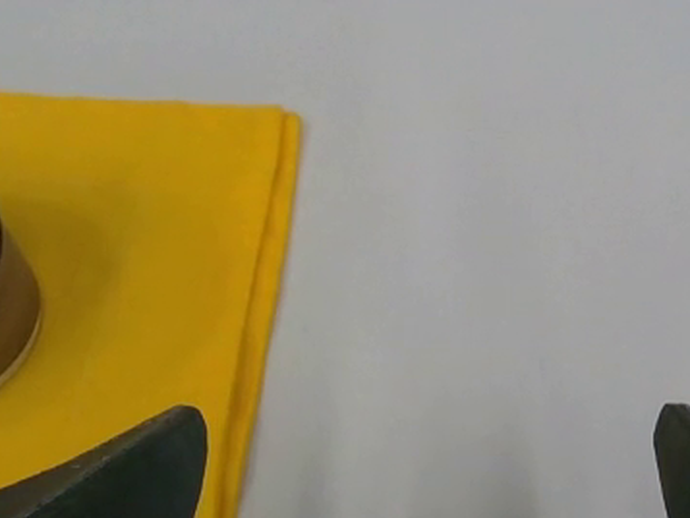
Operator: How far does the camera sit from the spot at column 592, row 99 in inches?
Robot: 12.5 in
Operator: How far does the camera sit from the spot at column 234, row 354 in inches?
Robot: 9.7 in
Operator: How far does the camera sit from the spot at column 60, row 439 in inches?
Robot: 9.0 in
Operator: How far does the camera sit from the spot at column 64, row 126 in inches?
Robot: 12.1 in
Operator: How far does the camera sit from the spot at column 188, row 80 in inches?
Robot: 12.9 in
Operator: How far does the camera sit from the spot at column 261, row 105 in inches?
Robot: 12.3 in
